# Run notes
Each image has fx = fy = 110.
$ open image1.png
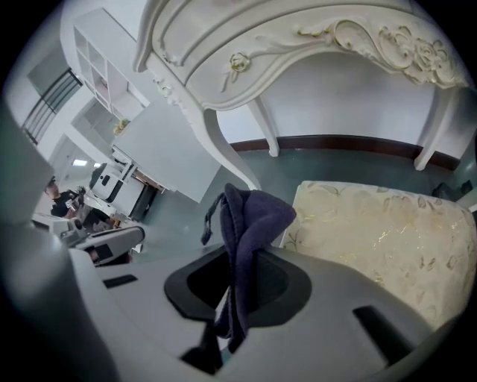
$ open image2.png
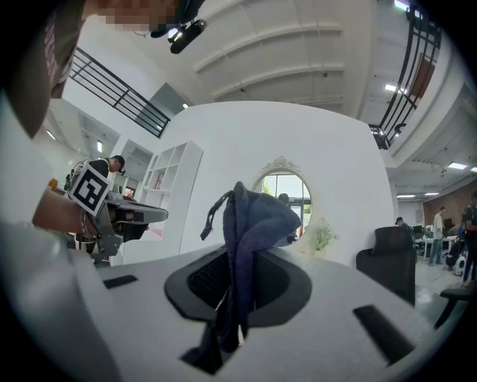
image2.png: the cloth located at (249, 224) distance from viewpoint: 95 mm.
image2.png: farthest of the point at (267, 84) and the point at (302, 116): The point at (267, 84).
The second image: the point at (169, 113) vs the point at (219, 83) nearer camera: The point at (169, 113).
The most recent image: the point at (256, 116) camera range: 1230 mm.
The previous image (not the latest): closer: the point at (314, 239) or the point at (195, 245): The point at (314, 239).
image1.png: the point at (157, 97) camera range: 523 mm.
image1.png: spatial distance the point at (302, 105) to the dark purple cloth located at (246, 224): 657 mm.
